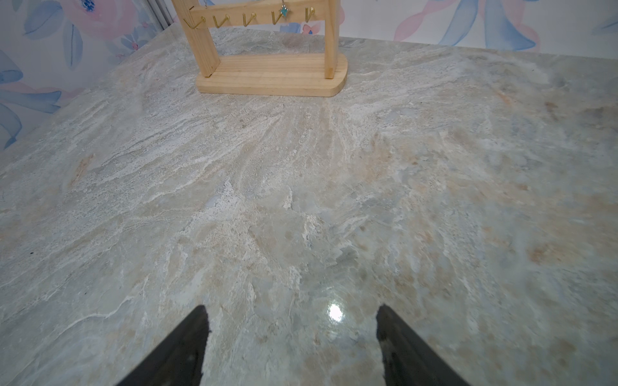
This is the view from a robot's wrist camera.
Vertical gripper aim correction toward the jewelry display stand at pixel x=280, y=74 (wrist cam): up
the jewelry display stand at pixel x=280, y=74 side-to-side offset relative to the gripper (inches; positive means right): -1.1
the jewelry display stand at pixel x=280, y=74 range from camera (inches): 13.6
